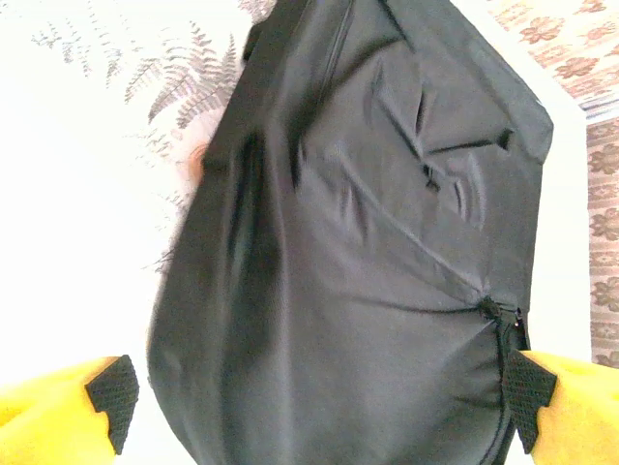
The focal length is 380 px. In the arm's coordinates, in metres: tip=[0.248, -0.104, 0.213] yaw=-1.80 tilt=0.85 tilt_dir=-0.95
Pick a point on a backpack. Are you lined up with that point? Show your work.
Backpack: pixel (368, 242)
Where the gripper would land if it went straight down: (140, 321)
Error right in the picture ≈ 0.174 m
Error up in the picture ≈ 0.060 m
Picture right, in the arm's axes = (cos(yaw), sin(yaw)) = (cos(-1.80), sin(-1.80)) = (-0.227, -0.974)
Picture up, in the arm's axes = (-sin(yaw), cos(yaw)) = (0.974, -0.227)
Move = error right · picture right + error up · picture up = 0.174 · (-0.227, -0.974) + 0.060 · (0.974, -0.227) = (0.019, -0.183) m
Target = tip + move = (0.248, -0.104) + (0.019, -0.183) = (0.267, -0.287) m
Length of the move = √(0.019² + (-0.183)²) = 0.184 m
Lined up (within 0.02 m)? 0.184 ≥ 0.02, so no
